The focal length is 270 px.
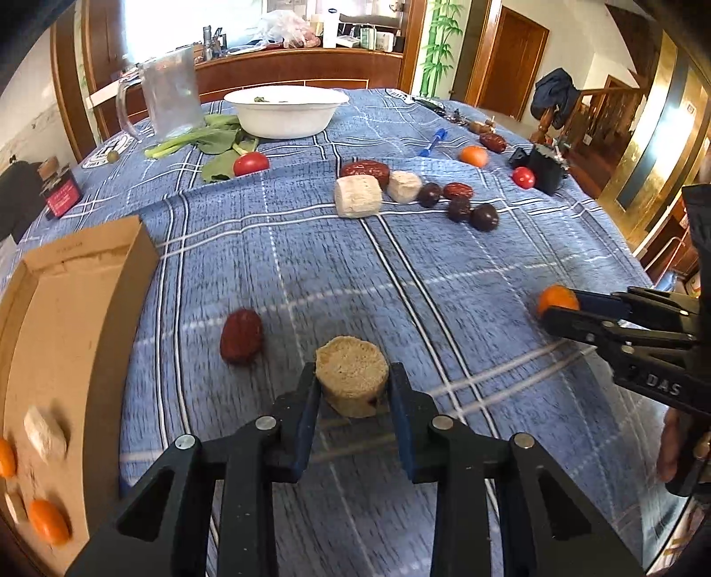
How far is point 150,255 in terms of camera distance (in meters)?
0.15

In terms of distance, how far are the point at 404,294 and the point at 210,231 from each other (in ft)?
0.49

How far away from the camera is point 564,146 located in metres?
1.92

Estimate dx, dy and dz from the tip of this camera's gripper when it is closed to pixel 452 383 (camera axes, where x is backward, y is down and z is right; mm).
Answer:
(-6, 11, 53)

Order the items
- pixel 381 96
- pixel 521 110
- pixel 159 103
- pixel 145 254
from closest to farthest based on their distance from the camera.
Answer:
pixel 145 254
pixel 159 103
pixel 381 96
pixel 521 110

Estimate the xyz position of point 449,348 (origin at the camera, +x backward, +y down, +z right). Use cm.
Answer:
(-14.8, 2.8, 5.5)

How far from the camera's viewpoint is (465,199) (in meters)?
0.21

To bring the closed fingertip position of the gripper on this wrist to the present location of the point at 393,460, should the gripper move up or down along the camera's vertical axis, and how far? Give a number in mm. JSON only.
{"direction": "down", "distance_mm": 42}

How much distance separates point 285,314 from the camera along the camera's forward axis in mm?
151

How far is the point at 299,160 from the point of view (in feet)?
0.82

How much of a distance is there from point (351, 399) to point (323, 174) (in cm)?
20.2

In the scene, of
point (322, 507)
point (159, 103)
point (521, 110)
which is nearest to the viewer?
point (322, 507)

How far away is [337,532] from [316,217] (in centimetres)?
20.2

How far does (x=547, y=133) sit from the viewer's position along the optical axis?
2.07 m

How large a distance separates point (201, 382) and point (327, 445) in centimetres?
7.2

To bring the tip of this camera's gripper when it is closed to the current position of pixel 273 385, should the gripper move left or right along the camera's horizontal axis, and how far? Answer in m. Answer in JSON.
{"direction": "left", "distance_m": 0.041}

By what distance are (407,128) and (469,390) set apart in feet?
1.18

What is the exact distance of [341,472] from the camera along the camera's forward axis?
107mm

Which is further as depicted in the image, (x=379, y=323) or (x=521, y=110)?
(x=521, y=110)

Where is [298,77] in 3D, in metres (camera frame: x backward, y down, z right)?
(-0.626, -0.686, -0.173)

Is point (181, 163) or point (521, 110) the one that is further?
point (521, 110)

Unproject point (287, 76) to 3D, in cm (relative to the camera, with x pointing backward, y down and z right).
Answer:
(-61.6, -68.6, -20.7)

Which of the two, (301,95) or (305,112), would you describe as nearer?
(305,112)

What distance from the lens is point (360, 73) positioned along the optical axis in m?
0.65

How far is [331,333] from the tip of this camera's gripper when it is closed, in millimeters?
26

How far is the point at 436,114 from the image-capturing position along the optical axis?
367 mm

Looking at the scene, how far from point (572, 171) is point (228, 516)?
9.950 feet
